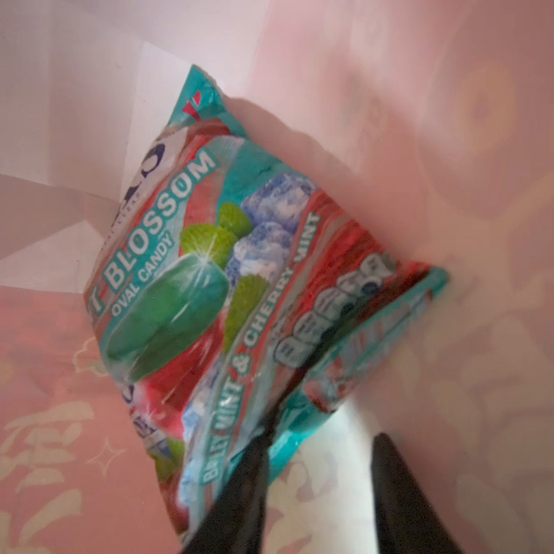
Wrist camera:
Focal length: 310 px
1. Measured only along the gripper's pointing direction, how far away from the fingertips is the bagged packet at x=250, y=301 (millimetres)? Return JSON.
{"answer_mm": 25}
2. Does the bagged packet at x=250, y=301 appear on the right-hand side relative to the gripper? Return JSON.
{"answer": false}
